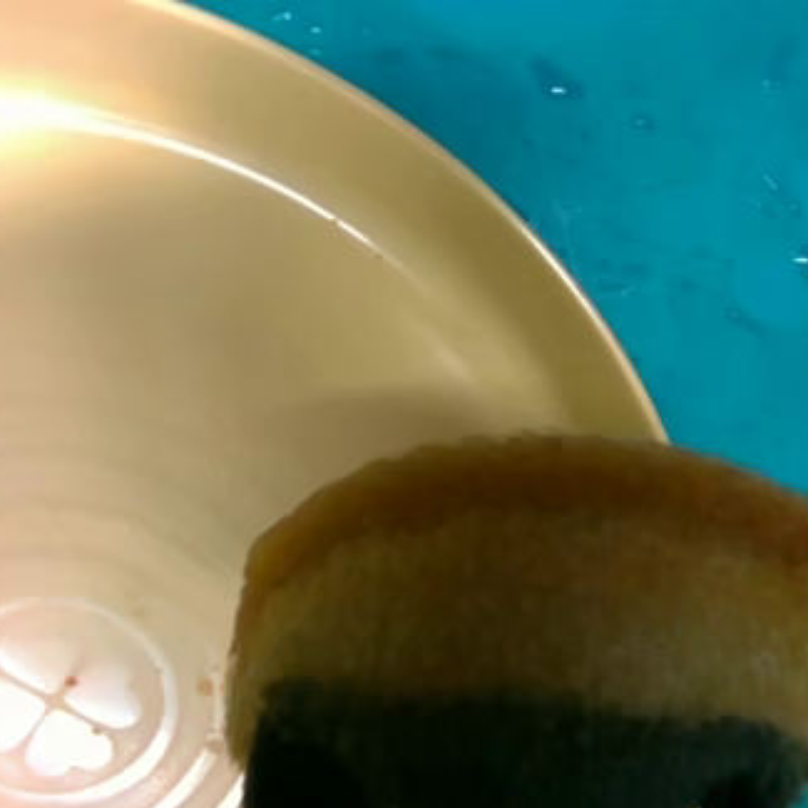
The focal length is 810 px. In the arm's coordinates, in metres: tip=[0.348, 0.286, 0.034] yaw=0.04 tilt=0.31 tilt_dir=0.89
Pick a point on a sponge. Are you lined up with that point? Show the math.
Sponge: at (540, 657)
Going straight down, the gripper lands at: (471, 628)
Error right in the image: about -0.001 m
Error up in the image: about 0.019 m, after correcting for the viewing angle (in raw pixels, the point is below the landing spot)
Image right, in the arm's axes = (cos(yaw), sin(yaw)) = (cos(0.04), sin(0.04)) = (0.999, 0.040)
Image up, in the arm's axes = (-sin(yaw), cos(yaw)) = (-0.040, 0.999)
Move = error right * image right + error up * image up = -0.001 * (0.999, 0.040) + 0.019 * (-0.040, 0.999) = (-0.002, 0.019) m
Goal = tip + move = (0.348, 0.286) + (-0.002, 0.019) = (0.346, 0.305) m
Length of the move = sqrt((-0.002)^2 + 0.019^2) = 0.019 m
Lined up (within 0.02 m)? 0.019 < 0.02, so yes
